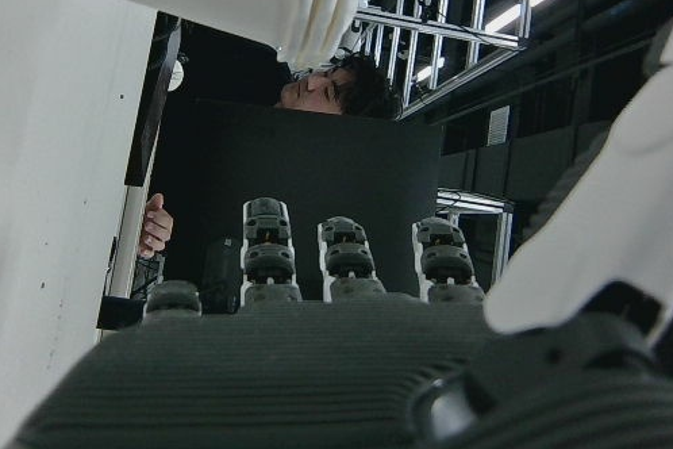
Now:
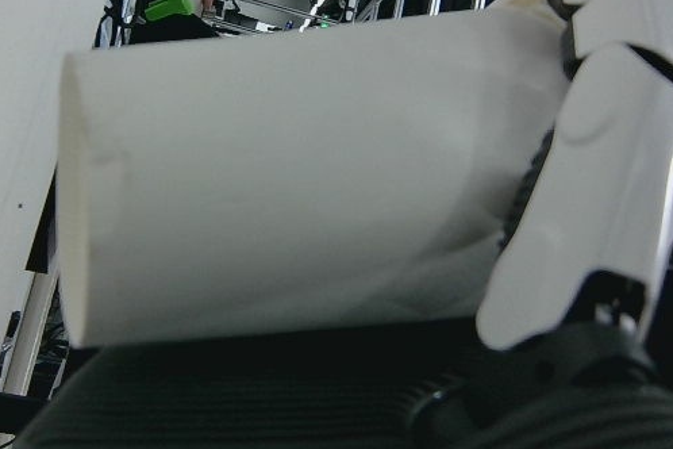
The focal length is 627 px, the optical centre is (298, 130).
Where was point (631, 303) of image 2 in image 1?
on the gripper
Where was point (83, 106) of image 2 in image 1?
out of view
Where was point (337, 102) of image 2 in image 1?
out of view
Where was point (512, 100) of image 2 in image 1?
out of view
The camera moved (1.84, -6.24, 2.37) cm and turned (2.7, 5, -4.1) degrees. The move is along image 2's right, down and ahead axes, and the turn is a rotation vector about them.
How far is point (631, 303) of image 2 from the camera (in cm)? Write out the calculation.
In image 1: it moves with the camera, so can't triangulate
Depth by eye: about 7.5 cm
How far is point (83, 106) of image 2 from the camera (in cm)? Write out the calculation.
In image 1: out of view, so can't triangulate
Depth by eye: about 10.0 cm
